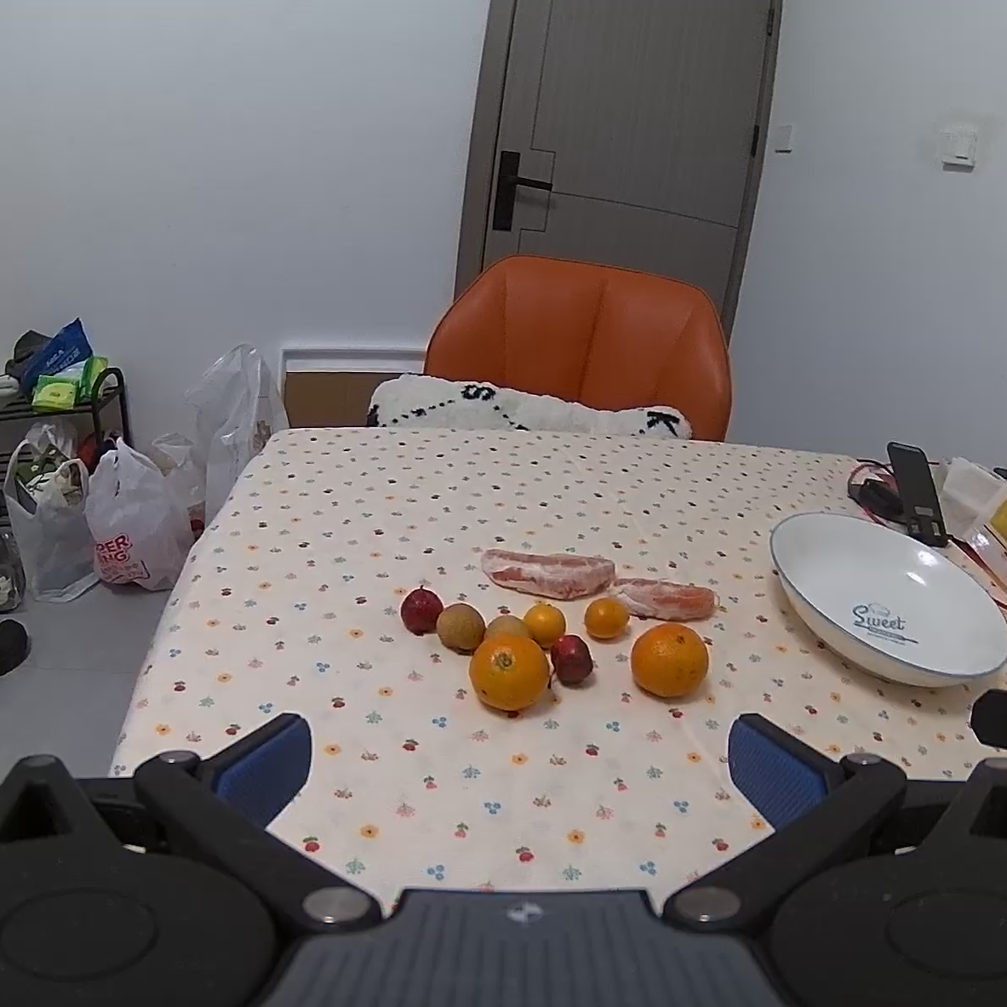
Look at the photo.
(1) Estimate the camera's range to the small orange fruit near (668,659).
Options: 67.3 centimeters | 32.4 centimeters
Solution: 32.4 centimeters
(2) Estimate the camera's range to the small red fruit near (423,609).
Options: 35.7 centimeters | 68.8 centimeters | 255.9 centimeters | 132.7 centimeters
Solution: 35.7 centimeters
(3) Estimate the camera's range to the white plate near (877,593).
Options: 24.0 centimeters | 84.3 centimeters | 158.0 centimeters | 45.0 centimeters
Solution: 45.0 centimeters
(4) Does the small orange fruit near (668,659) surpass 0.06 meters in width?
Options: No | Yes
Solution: No
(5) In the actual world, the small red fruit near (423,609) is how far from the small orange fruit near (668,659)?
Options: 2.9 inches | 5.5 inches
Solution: 5.5 inches
